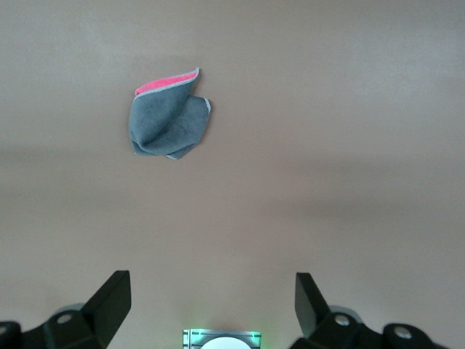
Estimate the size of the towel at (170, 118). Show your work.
Physical span ≈ 15.5 cm
Endpoints: (129, 130), (210, 107)
Span in pixels = sqrt((210 - 129)^2 + (130 - 107)^2) = 84 px
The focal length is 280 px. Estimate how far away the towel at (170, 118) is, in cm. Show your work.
Depth = focal length * physical span / span in pixels = 280 * 15.5 / 84 = 51.7 cm
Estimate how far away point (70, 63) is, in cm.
52.4
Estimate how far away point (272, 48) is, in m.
0.52
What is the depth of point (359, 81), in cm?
53.3
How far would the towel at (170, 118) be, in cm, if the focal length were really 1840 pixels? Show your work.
Depth = focal length * physical span / span in pixels = 1840 * 15.5 / 84 = 339.5 cm
